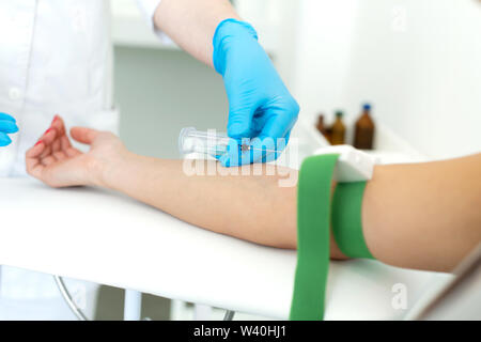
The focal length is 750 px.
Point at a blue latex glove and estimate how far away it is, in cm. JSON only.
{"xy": [251, 94], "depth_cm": 86.3}
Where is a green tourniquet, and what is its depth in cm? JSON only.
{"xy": [313, 237], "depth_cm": 67.2}
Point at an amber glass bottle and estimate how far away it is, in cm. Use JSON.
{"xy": [365, 129], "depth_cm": 159.4}
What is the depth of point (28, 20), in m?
1.005
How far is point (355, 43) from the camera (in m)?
1.874
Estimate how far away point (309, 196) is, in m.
0.663
